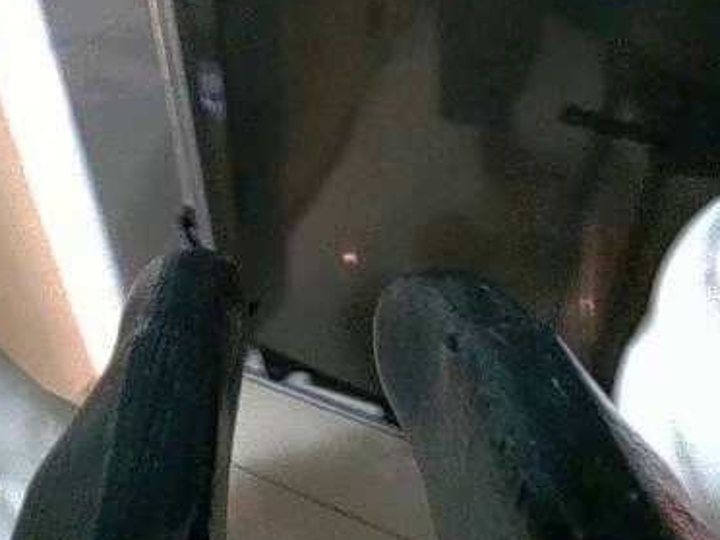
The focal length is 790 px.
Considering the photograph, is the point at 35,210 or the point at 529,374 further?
the point at 35,210

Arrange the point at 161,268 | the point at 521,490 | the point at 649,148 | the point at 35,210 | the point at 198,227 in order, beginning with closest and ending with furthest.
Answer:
the point at 521,490 < the point at 161,268 < the point at 649,148 < the point at 35,210 < the point at 198,227

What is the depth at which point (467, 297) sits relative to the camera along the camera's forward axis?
0.085 metres

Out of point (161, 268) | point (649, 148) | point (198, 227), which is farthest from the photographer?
point (198, 227)

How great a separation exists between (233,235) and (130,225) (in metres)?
0.158

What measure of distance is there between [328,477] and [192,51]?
49.6cm

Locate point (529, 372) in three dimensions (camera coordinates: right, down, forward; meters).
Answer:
(0.015, 0.009, 0.072)

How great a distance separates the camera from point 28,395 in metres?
0.266

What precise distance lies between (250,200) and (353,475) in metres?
0.335

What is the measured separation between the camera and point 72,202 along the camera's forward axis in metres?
0.701

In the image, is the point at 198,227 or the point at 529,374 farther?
the point at 198,227

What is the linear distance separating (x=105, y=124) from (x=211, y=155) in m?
0.159

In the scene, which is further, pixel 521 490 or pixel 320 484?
pixel 320 484

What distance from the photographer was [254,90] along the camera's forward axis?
75.1 cm

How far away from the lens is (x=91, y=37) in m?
0.622

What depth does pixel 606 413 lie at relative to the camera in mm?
70

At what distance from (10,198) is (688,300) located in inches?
23.29

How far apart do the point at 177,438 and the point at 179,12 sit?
70.1 cm

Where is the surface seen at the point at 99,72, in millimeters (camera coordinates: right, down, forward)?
(-221, -168, 643)

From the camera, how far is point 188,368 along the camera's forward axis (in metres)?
0.067

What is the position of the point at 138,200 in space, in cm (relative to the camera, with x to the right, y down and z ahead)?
(-21.8, -6.8, 75.1)

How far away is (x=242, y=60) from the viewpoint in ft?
2.401

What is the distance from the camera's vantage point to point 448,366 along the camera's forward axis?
79 millimetres
